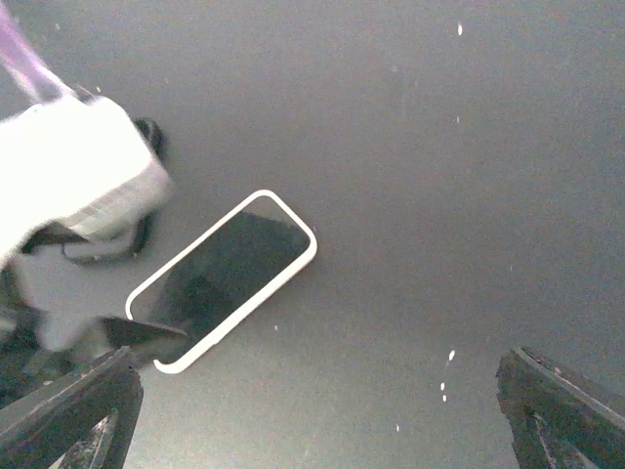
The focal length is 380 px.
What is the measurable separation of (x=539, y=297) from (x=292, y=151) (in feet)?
0.744

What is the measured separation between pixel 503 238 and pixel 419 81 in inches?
6.65

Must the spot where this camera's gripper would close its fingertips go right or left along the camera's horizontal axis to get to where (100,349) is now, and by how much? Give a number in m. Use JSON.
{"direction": "left", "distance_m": 0.087}

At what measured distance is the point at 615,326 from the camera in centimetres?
24.0

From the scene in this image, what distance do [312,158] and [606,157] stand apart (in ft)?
0.757

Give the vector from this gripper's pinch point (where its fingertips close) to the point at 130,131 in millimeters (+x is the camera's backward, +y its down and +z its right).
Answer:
(-46, -72, -69)

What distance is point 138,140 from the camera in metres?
0.144

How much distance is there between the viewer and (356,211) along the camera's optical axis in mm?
310

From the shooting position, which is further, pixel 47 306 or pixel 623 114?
pixel 47 306

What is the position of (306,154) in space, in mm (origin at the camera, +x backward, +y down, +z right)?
(-343, -72, -2)

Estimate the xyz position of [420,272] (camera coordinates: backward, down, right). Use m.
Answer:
(-0.279, 0.027, 0.082)

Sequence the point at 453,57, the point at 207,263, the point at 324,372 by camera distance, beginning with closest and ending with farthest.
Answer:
the point at 324,372 < the point at 207,263 < the point at 453,57

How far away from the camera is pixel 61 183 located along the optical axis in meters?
0.135

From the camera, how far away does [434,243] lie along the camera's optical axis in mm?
286

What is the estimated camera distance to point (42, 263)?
34.8 centimetres

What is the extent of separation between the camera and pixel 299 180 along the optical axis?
13.12 inches

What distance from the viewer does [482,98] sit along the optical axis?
0.333m

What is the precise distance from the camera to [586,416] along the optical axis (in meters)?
0.065

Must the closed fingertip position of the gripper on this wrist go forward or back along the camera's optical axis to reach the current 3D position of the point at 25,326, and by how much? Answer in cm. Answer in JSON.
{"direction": "forward", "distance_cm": 4.3}

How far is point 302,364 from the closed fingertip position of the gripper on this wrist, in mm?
181

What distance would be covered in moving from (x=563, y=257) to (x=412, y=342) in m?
0.122

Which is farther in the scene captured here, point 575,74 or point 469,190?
point 575,74

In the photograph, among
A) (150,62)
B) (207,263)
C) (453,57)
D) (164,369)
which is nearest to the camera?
(164,369)

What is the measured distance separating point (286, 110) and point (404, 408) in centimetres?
27.7

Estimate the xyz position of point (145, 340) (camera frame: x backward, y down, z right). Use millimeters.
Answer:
(-179, 49, -77)

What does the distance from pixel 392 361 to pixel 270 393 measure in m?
0.086

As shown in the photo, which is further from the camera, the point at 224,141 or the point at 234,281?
the point at 224,141
